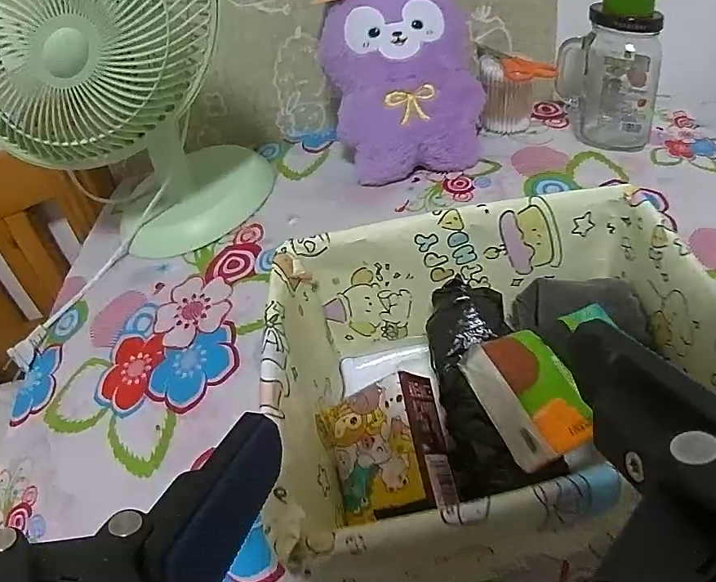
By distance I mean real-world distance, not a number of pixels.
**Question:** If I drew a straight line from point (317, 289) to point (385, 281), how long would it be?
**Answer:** 3.6 cm

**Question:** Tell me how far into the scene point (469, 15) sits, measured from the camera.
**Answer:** 47.5 cm

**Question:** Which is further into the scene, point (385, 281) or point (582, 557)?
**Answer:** point (385, 281)

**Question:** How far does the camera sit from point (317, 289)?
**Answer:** 26.5 cm

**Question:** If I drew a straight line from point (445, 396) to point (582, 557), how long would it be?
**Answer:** 10.5 cm

